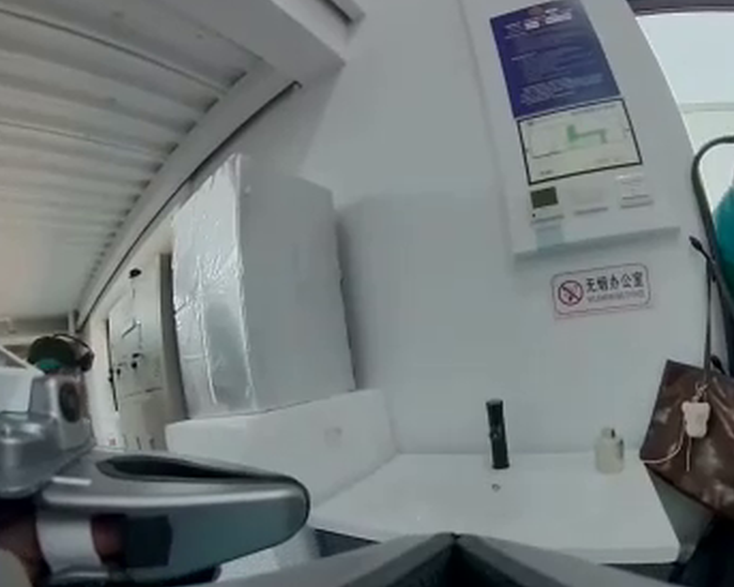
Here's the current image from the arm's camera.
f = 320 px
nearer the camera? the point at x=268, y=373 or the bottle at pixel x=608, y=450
bottle at pixel x=608, y=450
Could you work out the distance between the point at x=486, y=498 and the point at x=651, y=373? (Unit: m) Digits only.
0.500
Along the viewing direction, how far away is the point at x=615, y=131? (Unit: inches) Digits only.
25.7
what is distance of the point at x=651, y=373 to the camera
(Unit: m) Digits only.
0.553
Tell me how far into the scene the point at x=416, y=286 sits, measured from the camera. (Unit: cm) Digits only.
98.7
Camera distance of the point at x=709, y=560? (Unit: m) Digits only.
0.259
